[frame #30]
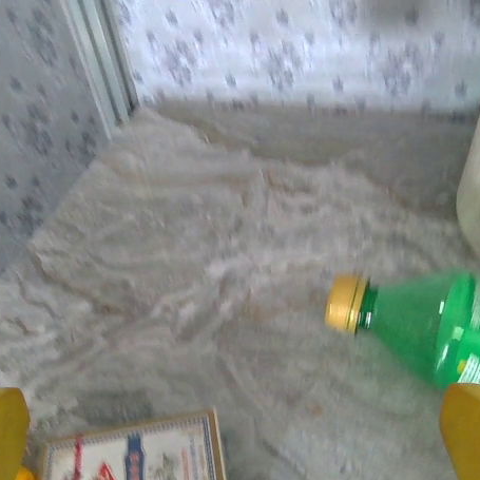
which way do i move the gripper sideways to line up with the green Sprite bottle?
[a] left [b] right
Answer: b
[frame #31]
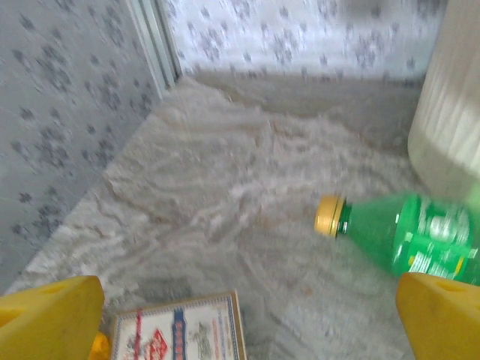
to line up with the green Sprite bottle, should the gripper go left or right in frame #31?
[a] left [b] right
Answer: b
